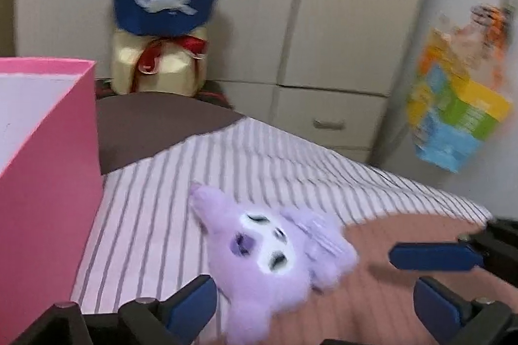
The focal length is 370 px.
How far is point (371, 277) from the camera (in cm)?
26.3
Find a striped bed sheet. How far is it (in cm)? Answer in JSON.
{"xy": [147, 247], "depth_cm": 23.0}
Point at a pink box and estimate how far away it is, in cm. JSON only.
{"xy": [18, 122], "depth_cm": 20.0}
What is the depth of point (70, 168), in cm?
17.8
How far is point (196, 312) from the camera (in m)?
0.118
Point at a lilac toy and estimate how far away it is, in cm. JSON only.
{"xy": [267, 256], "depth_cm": 20.6}
